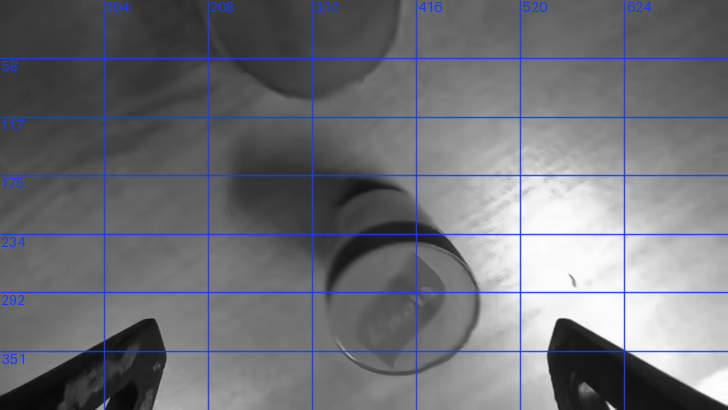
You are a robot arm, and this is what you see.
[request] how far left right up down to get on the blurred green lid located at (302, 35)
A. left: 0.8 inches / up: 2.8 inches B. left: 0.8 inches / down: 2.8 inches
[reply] A
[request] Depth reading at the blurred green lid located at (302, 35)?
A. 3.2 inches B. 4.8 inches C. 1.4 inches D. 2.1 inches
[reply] B
